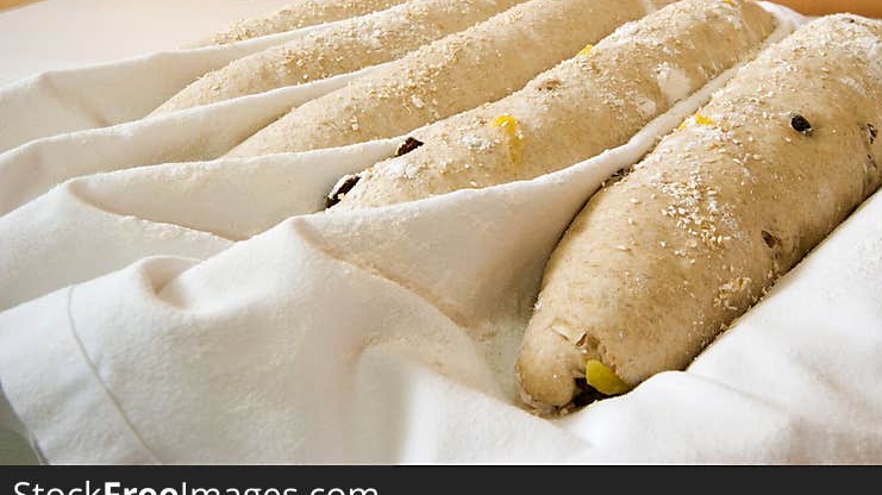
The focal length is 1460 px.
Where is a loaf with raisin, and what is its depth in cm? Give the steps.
Pixel: (575, 102)
Edge pixels: (339, 206), (768, 13)
Size in pixels = √((768 - 339)² + (206 - 13)²) = 470 px
Actual size ≈ 22.4 cm
Depth = focal length × actual size / size in pixels = 1460 × 22.4 / 470 = 69.6 cm
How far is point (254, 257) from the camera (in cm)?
53.9
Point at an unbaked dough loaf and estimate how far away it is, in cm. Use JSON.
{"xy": [457, 71], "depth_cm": 74.6}
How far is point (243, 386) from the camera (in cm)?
50.6
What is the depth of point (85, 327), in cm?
51.3
